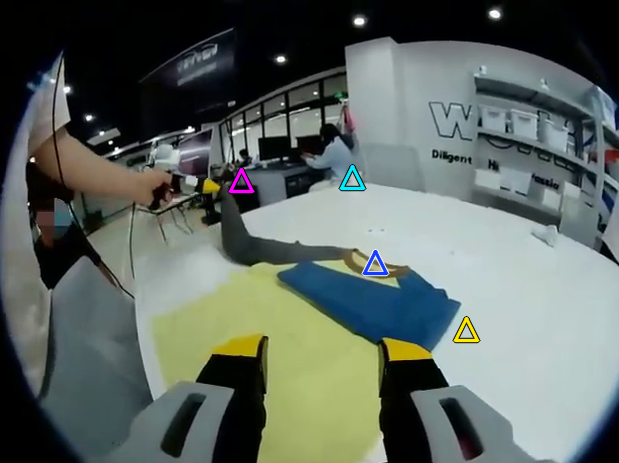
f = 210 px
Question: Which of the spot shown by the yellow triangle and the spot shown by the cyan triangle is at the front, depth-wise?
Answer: The spot shown by the yellow triangle.

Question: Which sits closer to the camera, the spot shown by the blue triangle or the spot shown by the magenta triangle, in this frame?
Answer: Should be the spot shown by the blue triangle.

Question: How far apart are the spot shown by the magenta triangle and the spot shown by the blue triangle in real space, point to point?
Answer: Somewhere around 2839 mm.

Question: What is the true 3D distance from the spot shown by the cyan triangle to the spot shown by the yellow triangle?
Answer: Roughly 922 mm in a straight line.

